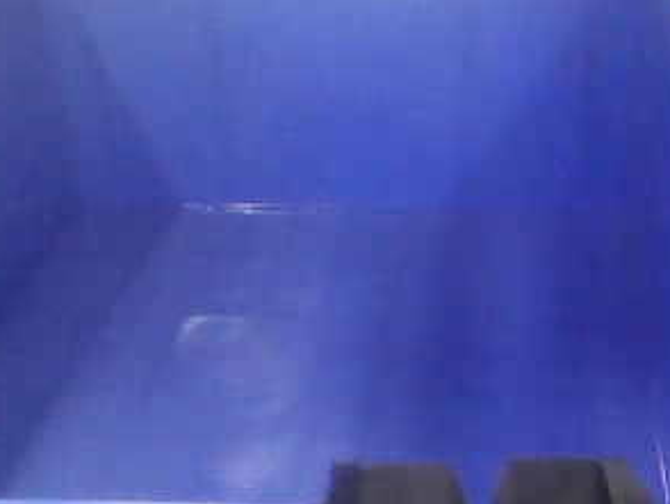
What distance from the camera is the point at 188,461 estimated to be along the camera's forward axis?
0.456 m

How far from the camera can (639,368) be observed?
1.583 feet

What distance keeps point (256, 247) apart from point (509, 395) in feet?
0.613

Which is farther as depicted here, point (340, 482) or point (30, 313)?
point (30, 313)

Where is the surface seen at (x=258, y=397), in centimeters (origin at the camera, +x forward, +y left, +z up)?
(49.0, 3.2, -6.2)

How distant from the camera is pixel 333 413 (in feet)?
1.561

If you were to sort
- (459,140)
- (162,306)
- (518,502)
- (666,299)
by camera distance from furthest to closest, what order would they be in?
(459,140), (162,306), (666,299), (518,502)

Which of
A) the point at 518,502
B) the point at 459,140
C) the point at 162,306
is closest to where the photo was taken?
the point at 518,502

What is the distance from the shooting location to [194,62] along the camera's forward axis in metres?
0.618

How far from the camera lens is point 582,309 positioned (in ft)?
1.735

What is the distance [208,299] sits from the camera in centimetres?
56.6

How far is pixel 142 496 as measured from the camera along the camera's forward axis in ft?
1.446

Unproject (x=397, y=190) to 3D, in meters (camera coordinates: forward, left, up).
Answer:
(0.629, -0.035, 0.034)

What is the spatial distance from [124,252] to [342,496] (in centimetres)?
52.2

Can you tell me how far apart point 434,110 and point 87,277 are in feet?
0.649

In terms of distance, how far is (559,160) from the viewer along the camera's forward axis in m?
0.605

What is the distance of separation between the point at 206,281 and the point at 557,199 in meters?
0.194

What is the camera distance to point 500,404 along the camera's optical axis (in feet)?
1.543

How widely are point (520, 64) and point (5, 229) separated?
26.9 centimetres

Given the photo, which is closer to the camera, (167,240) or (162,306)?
(162,306)

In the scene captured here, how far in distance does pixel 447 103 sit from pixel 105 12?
7.28 inches

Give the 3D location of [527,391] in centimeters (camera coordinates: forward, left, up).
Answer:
(47.7, -8.2, -5.9)

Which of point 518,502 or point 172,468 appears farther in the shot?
point 172,468
